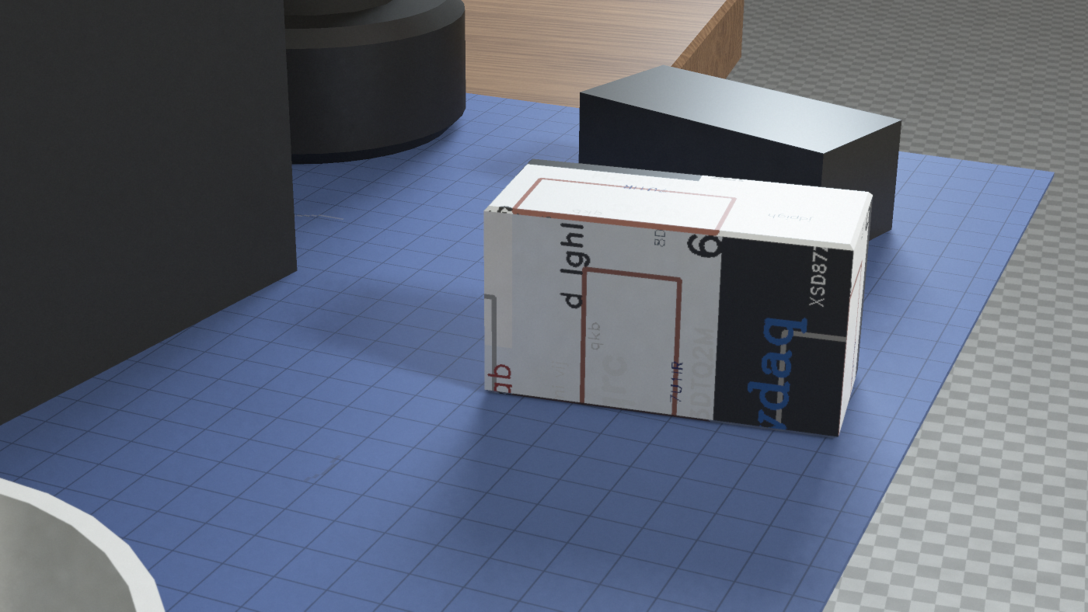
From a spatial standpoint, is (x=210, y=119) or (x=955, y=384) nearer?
(x=210, y=119)

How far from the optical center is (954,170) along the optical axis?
17.65 inches

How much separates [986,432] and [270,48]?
66.41 inches

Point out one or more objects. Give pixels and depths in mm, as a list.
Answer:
- box (676, 294): 310 mm

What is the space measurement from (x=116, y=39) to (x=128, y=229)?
0.036m

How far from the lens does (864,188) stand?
15.51 inches

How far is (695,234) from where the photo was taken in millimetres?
305

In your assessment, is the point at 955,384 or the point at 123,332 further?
the point at 955,384

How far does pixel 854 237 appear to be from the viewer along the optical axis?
30.2 cm

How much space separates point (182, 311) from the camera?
0.352m

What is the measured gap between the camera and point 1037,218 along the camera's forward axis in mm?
2565

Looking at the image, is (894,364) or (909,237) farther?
(909,237)

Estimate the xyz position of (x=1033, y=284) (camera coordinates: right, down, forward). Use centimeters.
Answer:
(64.5, -2.8, 233.6)

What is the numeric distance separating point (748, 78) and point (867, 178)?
113.26 inches

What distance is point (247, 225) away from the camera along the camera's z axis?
36.5 cm

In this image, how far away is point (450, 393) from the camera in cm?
32.9

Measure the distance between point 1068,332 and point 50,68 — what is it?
2.025 m

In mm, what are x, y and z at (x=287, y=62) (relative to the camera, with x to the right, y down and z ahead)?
(-63, -60, 434)
